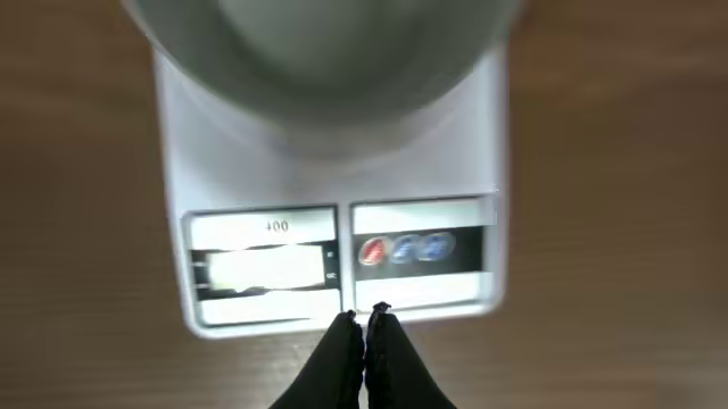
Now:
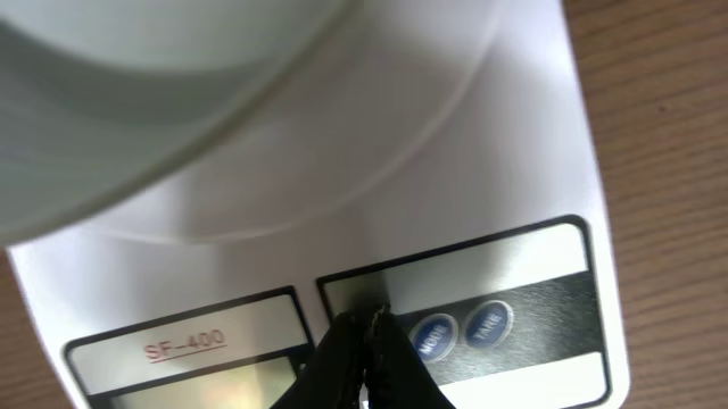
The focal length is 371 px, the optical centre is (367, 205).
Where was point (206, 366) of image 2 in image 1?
[271, 243]
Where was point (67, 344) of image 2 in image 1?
[188, 212]
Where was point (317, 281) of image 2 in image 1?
[351, 203]
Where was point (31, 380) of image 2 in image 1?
[123, 244]
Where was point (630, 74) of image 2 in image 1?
[526, 134]
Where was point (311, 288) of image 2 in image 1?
[346, 206]
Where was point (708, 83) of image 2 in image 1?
[560, 148]
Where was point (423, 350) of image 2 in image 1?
[397, 254]
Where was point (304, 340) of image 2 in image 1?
[333, 237]
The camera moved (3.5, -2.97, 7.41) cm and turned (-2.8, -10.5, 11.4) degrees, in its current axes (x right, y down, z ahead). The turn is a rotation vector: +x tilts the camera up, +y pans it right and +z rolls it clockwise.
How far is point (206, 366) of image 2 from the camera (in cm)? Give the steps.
Match in image 1: (271, 243)
Lens distortion: small
Without the rotation = (271, 243) rotated by (2.8, 10.5, -11.4) degrees = (348, 235)
Parallax in x = 348 - 206 = 142 px
Pixels from centre = 348 - 367 = -19 px
Depth = (focal length × move right - pixels from centre × move ahead) / parallax = (371 × 3.5 - (-19) × 7.41) / 142 = (1298.5 - (-140.79)) / 142 = 1439.29 / 142 = 10.1 cm
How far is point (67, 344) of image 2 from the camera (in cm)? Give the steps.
Match in image 1: (188, 212)
Lens distortion: small
Without the rotation = (188, 212) rotated by (2.8, 10.5, -11.4) degrees = (268, 220)
Parallax in x = 268 - 67 = 201 px
Pixels from centre = 268 - 367 = -99 px
Depth = (focal length × move right - pixels from centre × move ahead) / parallax = (371 × 3.5 - (-99) × 7.41) / 201 = (1298.5 - (-733.59)) / 201 = 2032.09 / 201 = 10.1 cm
